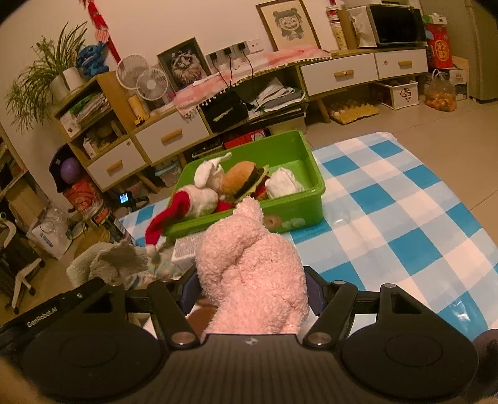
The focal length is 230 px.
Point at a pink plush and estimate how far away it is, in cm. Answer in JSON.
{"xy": [249, 269], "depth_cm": 10.8}
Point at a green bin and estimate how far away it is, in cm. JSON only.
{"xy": [286, 149], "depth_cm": 44.3}
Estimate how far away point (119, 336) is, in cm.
5.0
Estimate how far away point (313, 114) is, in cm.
125.5
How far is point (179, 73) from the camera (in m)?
1.122
